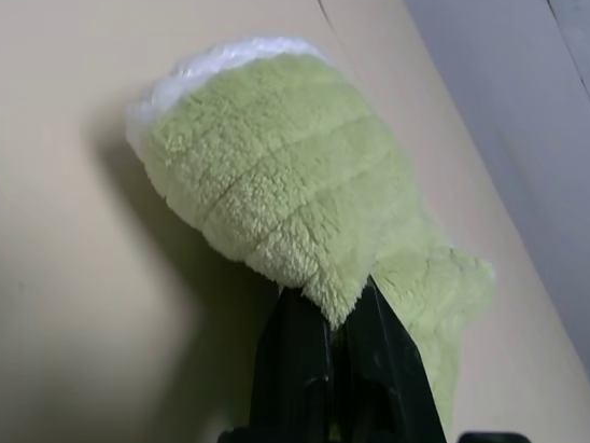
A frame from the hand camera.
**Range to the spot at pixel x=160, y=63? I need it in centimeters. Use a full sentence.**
The z-distance from the camera to the spot at pixel x=160, y=63 is 16.2 cm.

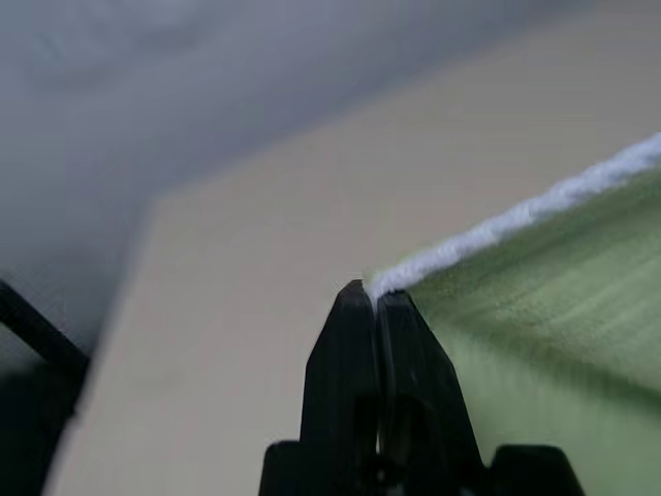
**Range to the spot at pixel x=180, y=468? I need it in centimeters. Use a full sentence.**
The z-distance from the camera to the spot at pixel x=180, y=468 is 33.3 cm.

